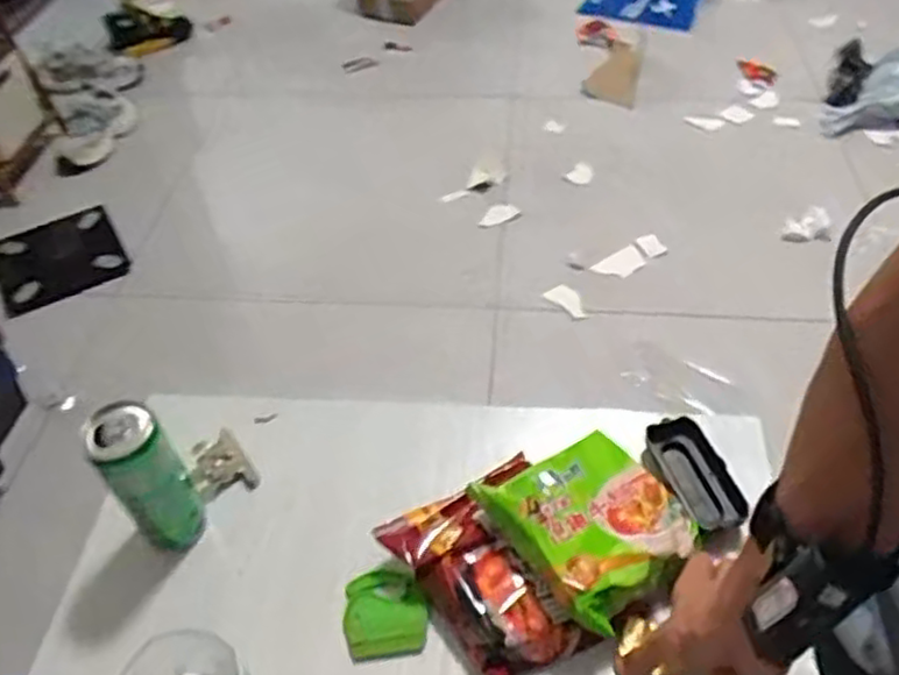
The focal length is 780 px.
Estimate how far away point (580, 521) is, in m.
0.600
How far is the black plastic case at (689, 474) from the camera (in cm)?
67.9
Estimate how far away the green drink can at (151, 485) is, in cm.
62.8
